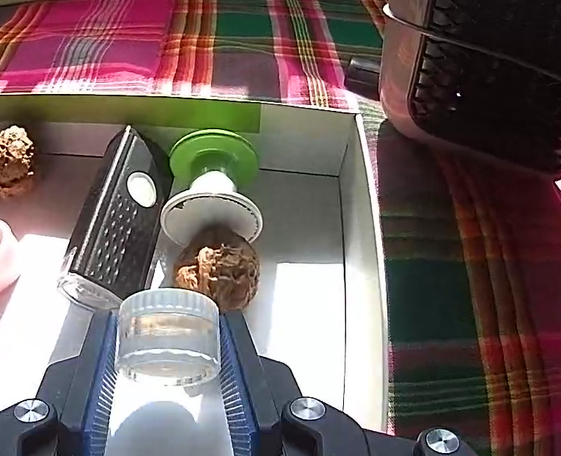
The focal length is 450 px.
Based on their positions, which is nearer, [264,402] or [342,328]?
[264,402]

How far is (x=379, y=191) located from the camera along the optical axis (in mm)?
194

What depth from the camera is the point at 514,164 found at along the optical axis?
196mm

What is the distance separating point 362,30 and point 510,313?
209 mm

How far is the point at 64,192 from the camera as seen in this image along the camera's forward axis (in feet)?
0.564

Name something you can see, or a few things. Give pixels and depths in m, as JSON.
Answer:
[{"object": "black speaker", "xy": [511, 34], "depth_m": 0.151}, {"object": "white lid", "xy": [166, 332], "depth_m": 0.104}, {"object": "green-and-white spool", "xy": [214, 181], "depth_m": 0.143}, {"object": "black grater", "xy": [119, 225], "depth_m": 0.138}, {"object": "shallow white box", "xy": [361, 233], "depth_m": 0.152}]

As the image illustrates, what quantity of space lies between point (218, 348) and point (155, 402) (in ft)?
0.119

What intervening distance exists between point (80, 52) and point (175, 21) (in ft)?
0.235

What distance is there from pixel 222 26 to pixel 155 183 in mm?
161

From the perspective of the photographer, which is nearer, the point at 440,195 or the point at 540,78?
the point at 540,78

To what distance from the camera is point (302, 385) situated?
13.8 centimetres

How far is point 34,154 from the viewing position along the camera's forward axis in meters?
0.159

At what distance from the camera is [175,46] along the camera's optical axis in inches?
9.85

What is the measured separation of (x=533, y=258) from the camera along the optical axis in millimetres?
182

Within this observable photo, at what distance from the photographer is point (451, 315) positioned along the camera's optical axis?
0.161 meters

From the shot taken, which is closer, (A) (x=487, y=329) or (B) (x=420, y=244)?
(A) (x=487, y=329)

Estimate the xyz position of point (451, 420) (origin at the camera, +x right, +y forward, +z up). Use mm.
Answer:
(62, 137, -64)

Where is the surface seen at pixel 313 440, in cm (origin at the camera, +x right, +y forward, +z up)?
(0.8, 7.7, -3.9)
